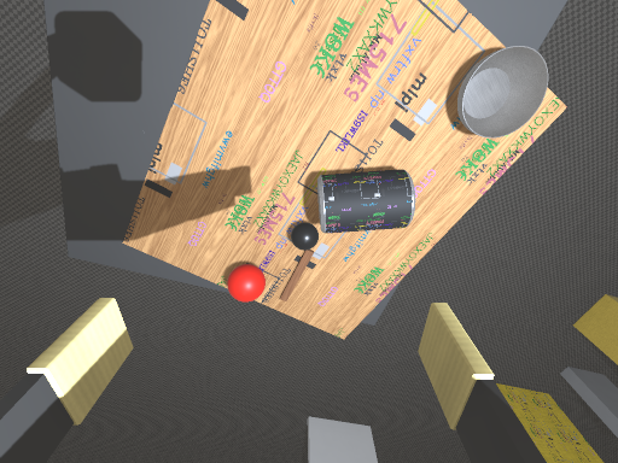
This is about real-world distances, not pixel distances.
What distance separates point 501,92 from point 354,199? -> about 9 inches
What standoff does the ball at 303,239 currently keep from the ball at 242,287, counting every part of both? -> about 3 inches
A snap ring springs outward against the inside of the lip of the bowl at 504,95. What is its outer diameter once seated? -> about 3 inches
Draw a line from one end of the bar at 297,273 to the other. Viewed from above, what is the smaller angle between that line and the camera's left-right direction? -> about 65°
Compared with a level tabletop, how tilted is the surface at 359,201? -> about 23°
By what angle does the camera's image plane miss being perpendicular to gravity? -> about 28°
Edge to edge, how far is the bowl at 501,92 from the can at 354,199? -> about 3 inches
